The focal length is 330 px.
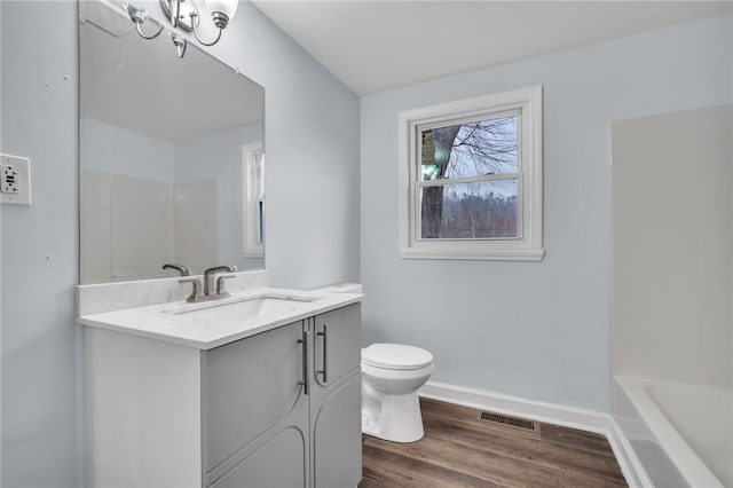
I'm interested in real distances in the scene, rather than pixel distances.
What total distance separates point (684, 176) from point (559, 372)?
50.6 inches

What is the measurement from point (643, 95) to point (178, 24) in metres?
2.38

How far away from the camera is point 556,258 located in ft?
6.91

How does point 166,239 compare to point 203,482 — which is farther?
point 166,239

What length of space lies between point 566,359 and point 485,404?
60 centimetres

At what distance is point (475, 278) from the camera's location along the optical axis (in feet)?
7.59

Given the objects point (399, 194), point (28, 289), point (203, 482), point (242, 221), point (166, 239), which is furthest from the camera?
point (399, 194)

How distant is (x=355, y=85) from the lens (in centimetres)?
251

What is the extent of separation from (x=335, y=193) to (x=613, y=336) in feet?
6.31

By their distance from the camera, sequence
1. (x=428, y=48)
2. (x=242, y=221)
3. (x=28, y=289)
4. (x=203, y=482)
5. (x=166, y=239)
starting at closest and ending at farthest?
(x=203, y=482) < (x=28, y=289) < (x=166, y=239) < (x=242, y=221) < (x=428, y=48)

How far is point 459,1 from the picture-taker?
5.49 ft

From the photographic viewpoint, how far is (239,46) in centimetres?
161

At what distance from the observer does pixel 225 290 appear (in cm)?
148

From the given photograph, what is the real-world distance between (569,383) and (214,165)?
2.36 m

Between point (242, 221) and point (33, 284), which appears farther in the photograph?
point (242, 221)

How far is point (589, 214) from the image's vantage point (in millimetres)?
2018

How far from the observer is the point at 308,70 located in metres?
2.10

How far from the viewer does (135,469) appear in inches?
35.7

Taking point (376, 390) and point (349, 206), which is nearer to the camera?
point (376, 390)

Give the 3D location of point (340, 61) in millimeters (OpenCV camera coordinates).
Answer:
(-169, -1197, 2195)

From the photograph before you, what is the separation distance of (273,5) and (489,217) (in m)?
1.80

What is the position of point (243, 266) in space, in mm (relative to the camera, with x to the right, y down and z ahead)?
(-598, 108, 1626)

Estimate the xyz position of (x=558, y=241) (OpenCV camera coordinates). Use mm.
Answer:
(1203, -18, 2100)
